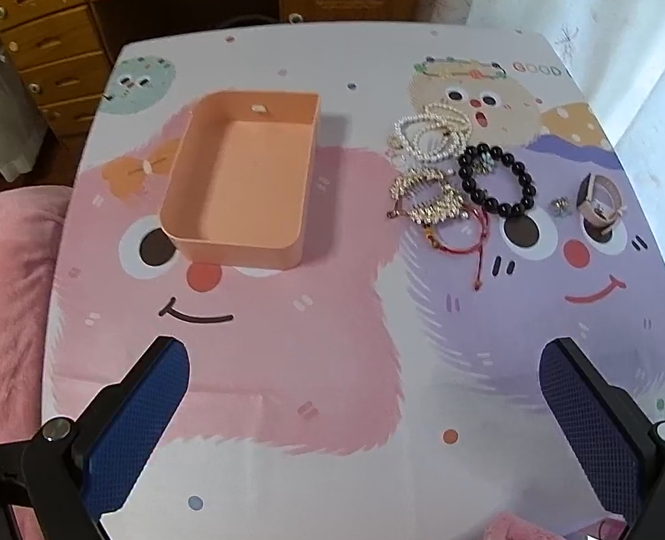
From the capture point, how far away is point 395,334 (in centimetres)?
35.0

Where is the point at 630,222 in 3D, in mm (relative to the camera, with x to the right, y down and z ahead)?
(347, -47, 397)

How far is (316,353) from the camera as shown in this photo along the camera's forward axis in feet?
1.124

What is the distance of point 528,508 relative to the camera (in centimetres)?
28.6

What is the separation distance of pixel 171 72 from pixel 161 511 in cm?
50.4

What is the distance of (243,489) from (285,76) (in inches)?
17.68

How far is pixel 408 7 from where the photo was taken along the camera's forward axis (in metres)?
0.878

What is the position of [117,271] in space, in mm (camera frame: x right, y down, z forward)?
(-208, 6, 368)

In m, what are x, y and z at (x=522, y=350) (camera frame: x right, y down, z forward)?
(0.168, 0.075, 0.342)

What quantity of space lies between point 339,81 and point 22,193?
568 mm

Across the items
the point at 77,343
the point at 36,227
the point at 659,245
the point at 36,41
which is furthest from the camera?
the point at 36,41

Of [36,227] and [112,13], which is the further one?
[112,13]

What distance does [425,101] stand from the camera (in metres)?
0.461

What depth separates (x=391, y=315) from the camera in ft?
1.168

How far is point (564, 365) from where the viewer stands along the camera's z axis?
9.5 centimetres

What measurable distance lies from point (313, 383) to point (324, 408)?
22mm

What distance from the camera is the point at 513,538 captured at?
0.213 m

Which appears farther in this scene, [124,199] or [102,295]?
[124,199]

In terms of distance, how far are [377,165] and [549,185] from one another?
7.69 inches

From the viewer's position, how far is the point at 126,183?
1.341 ft

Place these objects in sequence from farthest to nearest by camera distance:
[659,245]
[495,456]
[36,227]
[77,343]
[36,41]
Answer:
[36,41] → [36,227] → [659,245] → [77,343] → [495,456]

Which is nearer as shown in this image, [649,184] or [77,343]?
[77,343]

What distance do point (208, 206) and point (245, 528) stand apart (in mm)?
294
